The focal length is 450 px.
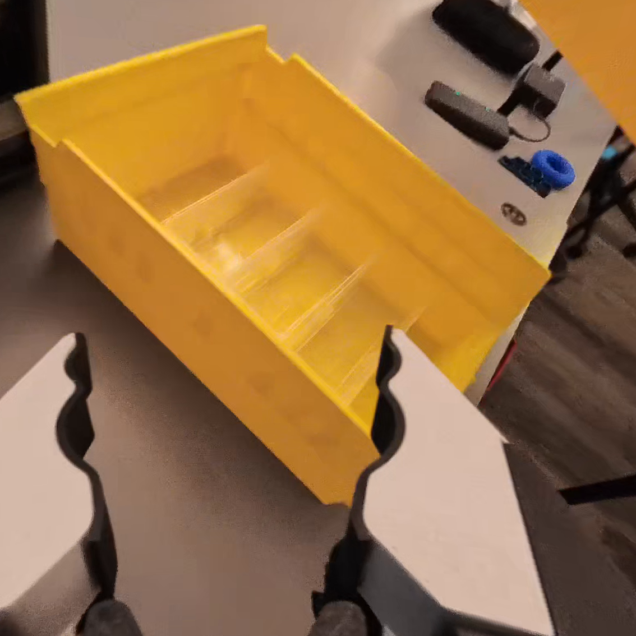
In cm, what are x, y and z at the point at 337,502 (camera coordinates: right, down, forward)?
(0.8, 11.4, 27.3)

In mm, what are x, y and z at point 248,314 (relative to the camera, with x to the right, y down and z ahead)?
(-36, 0, 214)

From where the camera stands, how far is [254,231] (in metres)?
0.39

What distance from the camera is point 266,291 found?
0.36m

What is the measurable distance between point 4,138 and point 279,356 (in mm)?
233

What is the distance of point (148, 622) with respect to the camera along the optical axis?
0.672 ft

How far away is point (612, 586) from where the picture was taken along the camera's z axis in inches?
2.68

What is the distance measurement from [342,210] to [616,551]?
4.768 feet

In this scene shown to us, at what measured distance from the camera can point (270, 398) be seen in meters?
0.24

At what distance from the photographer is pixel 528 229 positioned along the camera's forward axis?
1.944 feet

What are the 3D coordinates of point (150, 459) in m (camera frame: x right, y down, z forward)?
(-0.103, 0.085, 0.249)

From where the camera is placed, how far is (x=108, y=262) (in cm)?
27.1

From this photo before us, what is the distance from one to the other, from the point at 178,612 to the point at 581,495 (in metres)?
0.74

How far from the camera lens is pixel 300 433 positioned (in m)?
0.25

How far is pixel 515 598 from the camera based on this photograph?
6.4 cm
